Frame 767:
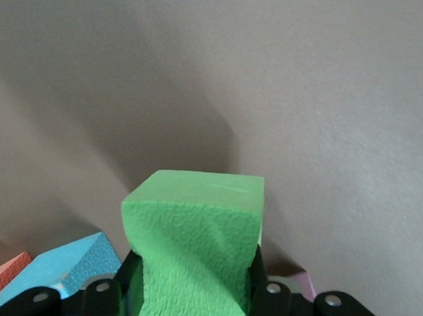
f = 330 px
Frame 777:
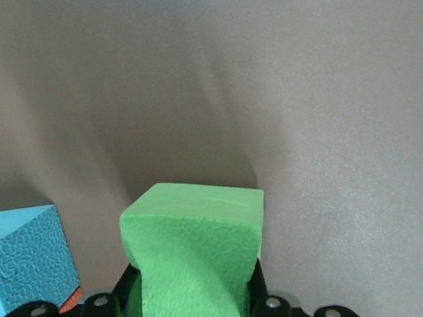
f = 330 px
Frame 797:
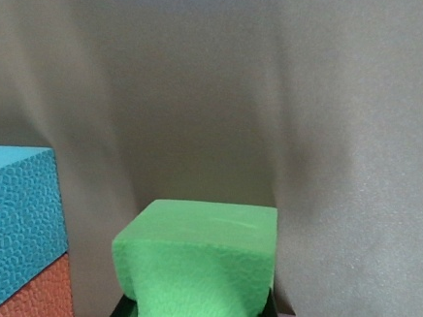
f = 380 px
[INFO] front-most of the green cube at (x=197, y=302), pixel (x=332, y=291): The green cube at (x=197, y=302)
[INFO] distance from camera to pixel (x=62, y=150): 19.6 cm
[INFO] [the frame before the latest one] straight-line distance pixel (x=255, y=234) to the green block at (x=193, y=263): 2.9 cm
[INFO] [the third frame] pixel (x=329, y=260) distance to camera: 17.8 cm
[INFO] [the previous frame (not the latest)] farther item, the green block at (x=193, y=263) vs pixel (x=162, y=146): Pixel (x=162, y=146)
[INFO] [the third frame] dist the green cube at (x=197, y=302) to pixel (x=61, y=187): 10.7 cm
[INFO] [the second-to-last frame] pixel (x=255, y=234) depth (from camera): 12.8 cm
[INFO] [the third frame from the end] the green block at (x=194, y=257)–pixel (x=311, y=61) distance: 13.4 cm
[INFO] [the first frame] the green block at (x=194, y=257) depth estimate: 13.8 cm
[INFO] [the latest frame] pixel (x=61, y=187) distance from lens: 20.1 cm
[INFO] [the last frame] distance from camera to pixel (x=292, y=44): 15.9 cm
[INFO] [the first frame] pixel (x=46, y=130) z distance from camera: 22.9 cm
